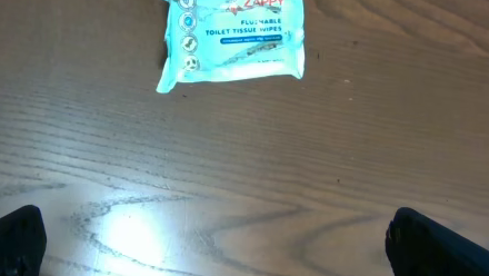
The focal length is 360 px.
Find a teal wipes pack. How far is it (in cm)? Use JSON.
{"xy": [231, 31], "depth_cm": 27.3}
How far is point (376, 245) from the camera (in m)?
0.377
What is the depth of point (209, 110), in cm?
31.3
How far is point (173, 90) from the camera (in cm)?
30.4
